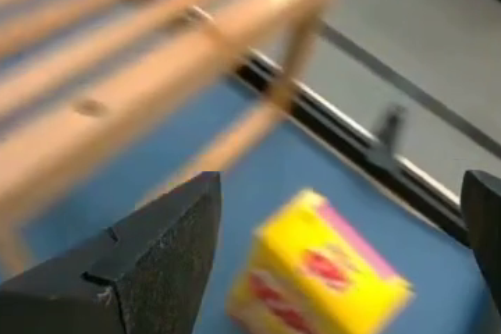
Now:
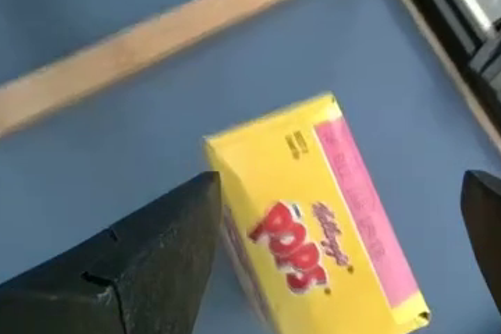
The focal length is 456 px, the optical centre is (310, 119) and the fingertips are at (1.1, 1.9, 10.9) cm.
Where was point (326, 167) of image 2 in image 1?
[326, 226]
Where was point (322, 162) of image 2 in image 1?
[323, 223]
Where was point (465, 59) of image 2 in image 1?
[367, 161]
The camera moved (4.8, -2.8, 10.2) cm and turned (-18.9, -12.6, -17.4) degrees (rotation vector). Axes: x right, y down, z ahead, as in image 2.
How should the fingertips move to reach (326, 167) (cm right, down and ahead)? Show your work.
In image 1: (326, 226)
Lens distortion: small
Corrected for the turn = (326, 226) rotated by (18.9, 12.6, 17.4) degrees = (416, 91)
Parallax in x = 416 − 326 = 90 px
Pixels from centre = 416 − 310 = 106 px
Depth = (focal length × move right − pixels from centre × move ahead) / parallax = (456 × 4.8 − 106 × 10.2) / 90 = (2188.8 − 1081.2) / 90 = 1107.6 / 90 = 12.3 cm
Right of the camera = (x − centre x) × depth / focal length = (326 − 310) × 12.3 / 456 = 0.4 cm
Down from the camera = (y − centre y) × depth / focal length = (167 − 119) × 12.3 / 456 = 1.3 cm
From the fingertips = (right, down, depth) − fingertips = (0.4, 1.3, 12.3) − (1.1, 1.9, 10.9) = (-0.7, -0.6, 1.4) cm
Between the fingers? maybe
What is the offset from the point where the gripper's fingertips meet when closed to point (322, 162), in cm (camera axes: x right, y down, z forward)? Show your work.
In image 1: (323, 223)
Lens distortion: small
Corrected for the turn = (323, 223) rotated by (18.9, 12.6, 17.4) degrees = (414, 88)
Parallax in x = 414 − 322 = 92 px
Pixels from centre = 414 − 310 = 104 px
Depth = (focal length × move right − pixels from centre × move ahead) / parallax = (456 × 4.8 − 104 × 10.2) / 92 = (2188.8 − 1060.8) / 92 = 1128 / 92 = 12.3 cm
Right of the camera = (x − centre x) × depth / focal length = (322 − 310) × 12.3 / 456 = 0.3 cm
Down from the camera = (y − centre y) × depth / focal length = (162 − 119) × 12.3 / 456 = 1.2 cm
From the fingertips = (right, down, depth) − fingertips = (0.3, 1.2, 12.3) − (1.1, 1.9, 10.9) = (-0.8, -0.7, 1.4) cm
Between the fingers? no
